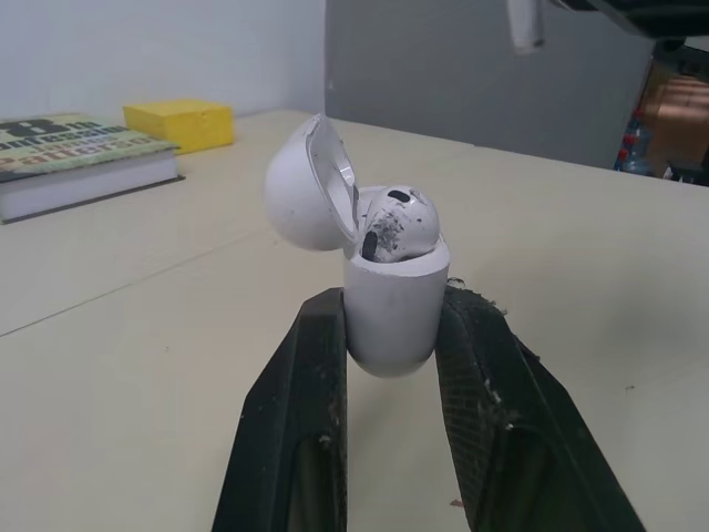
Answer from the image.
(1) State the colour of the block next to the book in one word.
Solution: Yellow
(2) Now determine: the point at (153, 172) or the earbud case at (392, 309), which is farther from the camera?
Solution: The point at (153, 172)
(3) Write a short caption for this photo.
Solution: Robot gripper at work above a table
(4) Please tell me the depth of the point at (111, 193) as seen from the camera. Answer in cm.
Solution: About 42.0 cm
(5) please estimate depth for the spot at (302, 185)
Answer in cm.
Solution: About 7.1 cm
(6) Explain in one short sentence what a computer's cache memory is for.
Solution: It keeps frequently used data close to the processor so it can be accessed faster.
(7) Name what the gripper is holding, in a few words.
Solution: An open white earbud case
